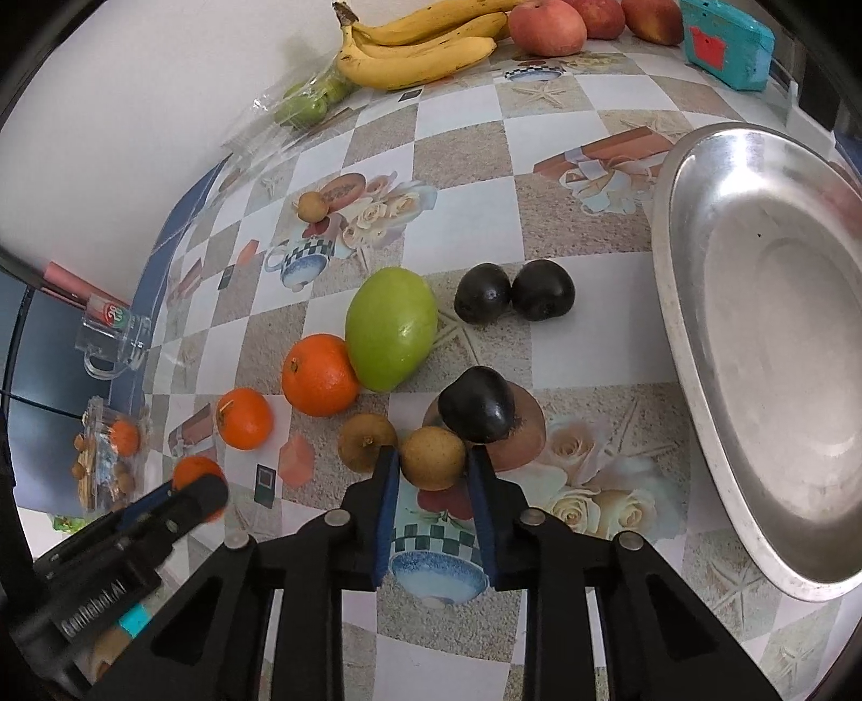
Which is nearer to us in this shot, the small round brown fruit near (312, 207) or the small tan round fruit near (432, 453)?
Answer: The small tan round fruit.
Quick check: width of the green fruit near (390, 327)?
Answer: 3.8 centimetres.
How far does the green fruit near (390, 327) lie from the point of view of this shot?
Answer: 12.8 centimetres.
